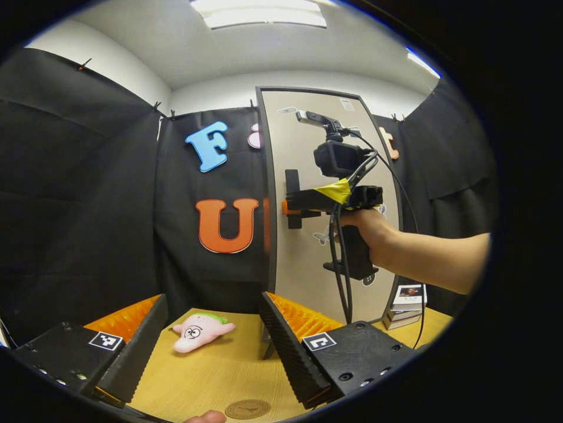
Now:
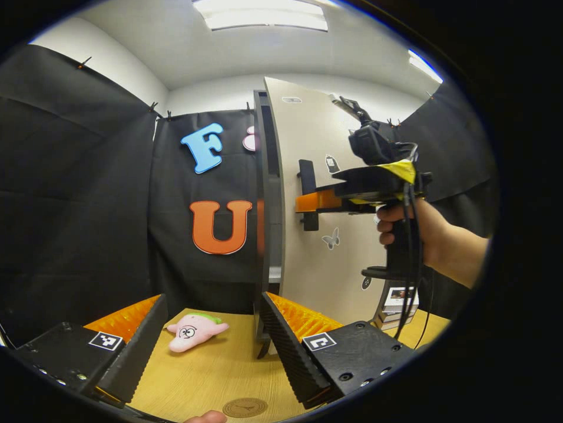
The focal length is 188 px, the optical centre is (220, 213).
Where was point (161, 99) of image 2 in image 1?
[164, 99]
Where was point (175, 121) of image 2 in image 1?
[179, 120]
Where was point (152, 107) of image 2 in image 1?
[155, 107]
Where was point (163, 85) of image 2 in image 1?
[166, 84]
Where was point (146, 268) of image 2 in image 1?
[152, 267]
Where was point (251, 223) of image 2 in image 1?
[258, 222]
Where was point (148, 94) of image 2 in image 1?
[150, 93]
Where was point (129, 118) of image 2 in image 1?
[132, 118]
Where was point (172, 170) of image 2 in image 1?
[177, 169]
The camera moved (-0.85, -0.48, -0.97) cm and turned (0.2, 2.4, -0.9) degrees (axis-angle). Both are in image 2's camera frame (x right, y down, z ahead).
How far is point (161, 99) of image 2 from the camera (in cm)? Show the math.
Match in image 1: (164, 99)
Lens distortion: too large to triangulate
Depth ≈ 146.4 cm
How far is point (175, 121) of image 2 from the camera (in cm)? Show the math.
Match in image 1: (179, 120)
Lens distortion: too large to triangulate
Depth ≈ 102.1 cm
